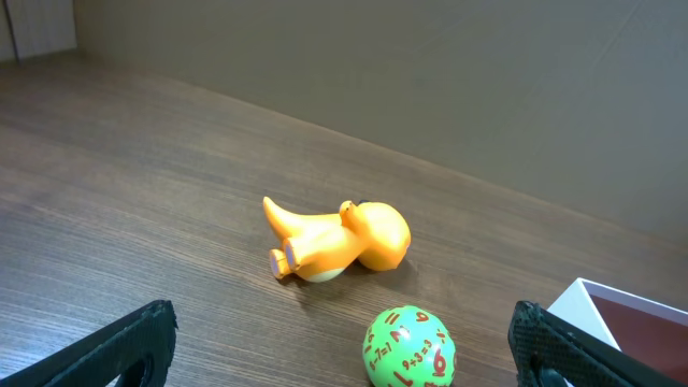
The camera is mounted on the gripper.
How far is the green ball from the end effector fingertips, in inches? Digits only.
6.0
